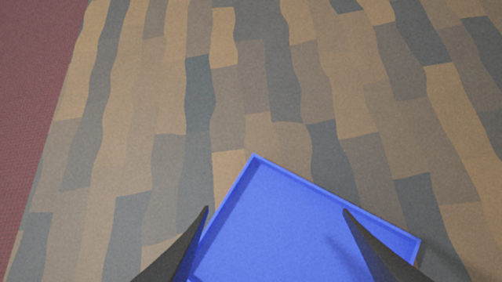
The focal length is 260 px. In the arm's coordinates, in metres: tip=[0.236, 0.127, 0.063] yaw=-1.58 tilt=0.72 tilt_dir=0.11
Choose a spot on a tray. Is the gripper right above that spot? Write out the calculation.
Tray: at (287, 233)
Where the gripper would land, going straight down: (279, 230)
Offset right in the image: about 0.007 m
Offset up in the image: about -0.002 m
Image right, in the arm's axes = (cos(yaw), sin(yaw)) = (cos(-1.58), sin(-1.58)) = (-0.009, -1.000)
Image up, in the arm's axes = (-sin(yaw), cos(yaw)) = (1.000, -0.009)
Move = offset right * image right + offset up * image up = 0.007 * (-0.009, -1.000) + (-0.002) * (1.000, -0.009) = (-0.002, -0.007) m
Goal = tip + move = (0.236, 0.127) + (-0.002, -0.007) = (0.234, 0.120) m
Length of the move = sqrt((-0.002)^2 + (-0.007)^2) = 0.007 m
Lined up (within 0.02 m)? 0.007 < 0.02, so yes
